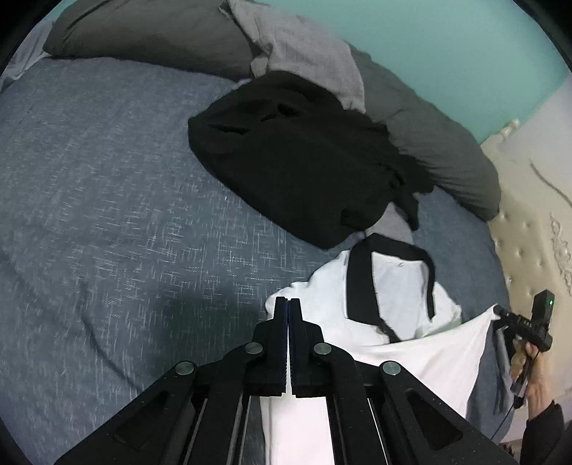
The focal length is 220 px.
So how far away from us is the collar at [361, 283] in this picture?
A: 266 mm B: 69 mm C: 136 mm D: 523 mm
A
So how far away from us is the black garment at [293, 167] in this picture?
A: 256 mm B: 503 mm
A
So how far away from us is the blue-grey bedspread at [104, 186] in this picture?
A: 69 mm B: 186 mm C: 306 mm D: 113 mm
B
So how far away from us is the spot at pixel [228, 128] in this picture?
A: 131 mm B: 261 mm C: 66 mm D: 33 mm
B
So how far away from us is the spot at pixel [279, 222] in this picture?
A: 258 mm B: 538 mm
A
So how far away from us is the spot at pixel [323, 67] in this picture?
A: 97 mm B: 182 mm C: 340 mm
C
